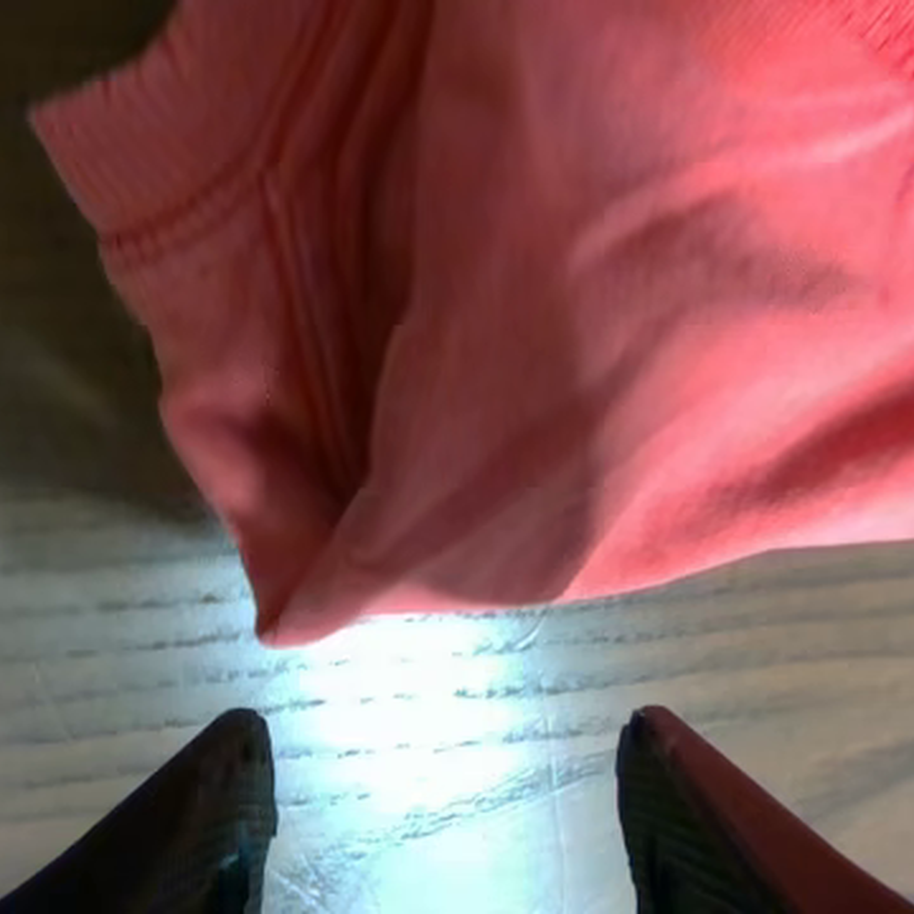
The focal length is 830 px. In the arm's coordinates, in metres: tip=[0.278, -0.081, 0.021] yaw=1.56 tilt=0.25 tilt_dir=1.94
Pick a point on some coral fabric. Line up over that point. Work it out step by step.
Coral fabric: at (641, 290)
Going straight down, the gripper lands at: (390, 600)
Offset right in the image ≈ 0.027 m
Offset up in the image ≈ 0.049 m
Image right, in the arm's axes = (cos(yaw), sin(yaw)) = (cos(1.56), sin(1.56)) = (0.011, 1.000)
Image up, in the arm's axes = (-sin(yaw), cos(yaw)) = (-1.000, 0.011)
Move = offset right × image right + offset up × image up = 0.027 × (0.011, 1.000) + 0.049 × (-1.000, 0.011) = (-0.049, 0.028) m
Target = tip + move = (0.278, -0.081) + (-0.049, 0.028) = (0.229, -0.053) m
Length of the move = √((-0.049)² + 0.028²) = 0.056 m
Lined up before the move (within 0.02 m)? 0.056 ≥ 0.02, so no
